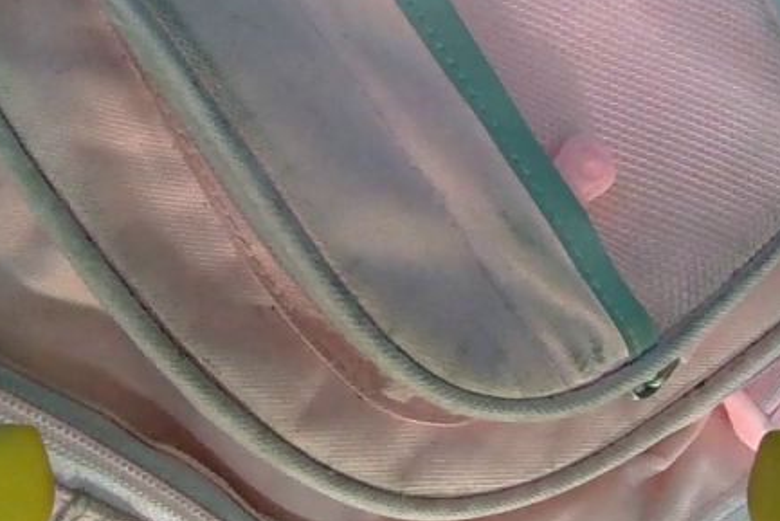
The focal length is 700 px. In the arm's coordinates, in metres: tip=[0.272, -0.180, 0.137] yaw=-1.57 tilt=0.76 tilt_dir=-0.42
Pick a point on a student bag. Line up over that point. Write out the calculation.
Student bag: at (353, 141)
Going straight down, the gripper lands at: (342, 446)
Error right in the picture ~ 0.001 m
Error up in the picture ~ 0.054 m
Picture right, in the arm's axes = (cos(yaw), sin(yaw)) = (cos(-1.57), sin(-1.57)) = (0.001, -1.000)
Picture up, in the arm's axes = (-sin(yaw), cos(yaw)) = (1.000, 0.001)
Move = error right * picture right + error up * picture up = 0.001 * (0.001, -1.000) + 0.054 * (1.000, 0.001) = (0.054, -0.001) m
Goal = tip + move = (0.272, -0.180) + (0.054, -0.001) = (0.326, -0.181) m
Length of the move = sqrt(0.054**2 + (-0.001)**2) = 0.054 m
Already lined up (within 0.02 m)? 0.054 >= 0.02, so no
